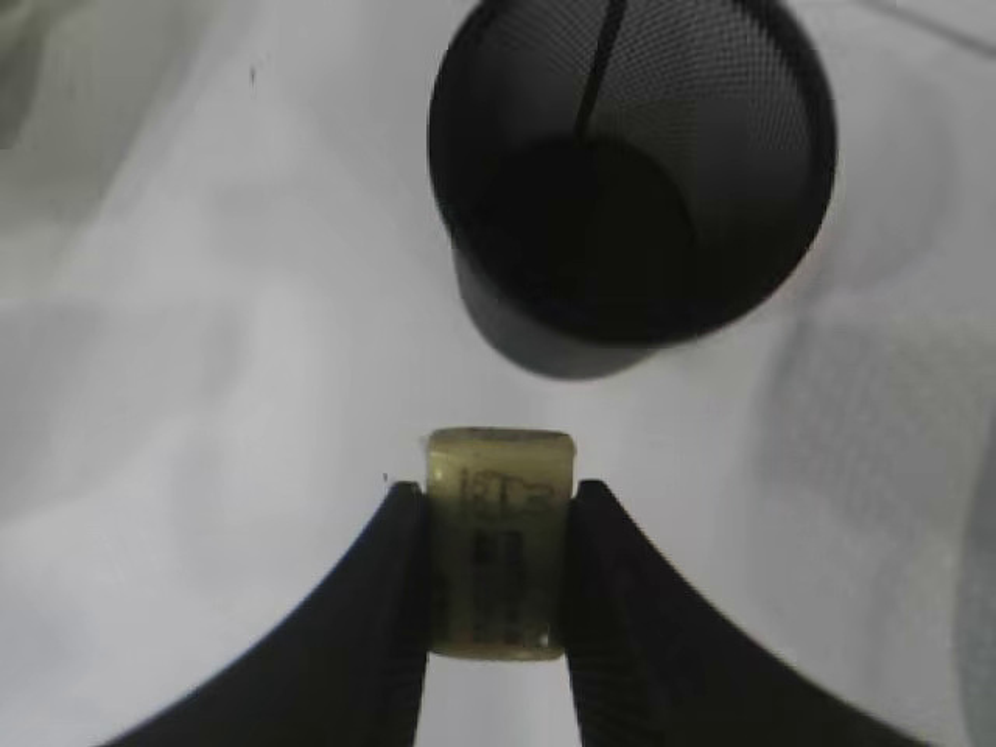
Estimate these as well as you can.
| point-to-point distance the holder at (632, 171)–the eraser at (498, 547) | 0.17m |
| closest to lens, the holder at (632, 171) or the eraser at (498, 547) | the eraser |
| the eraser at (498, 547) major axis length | 0.03m |
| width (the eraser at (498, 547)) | 0.02m |
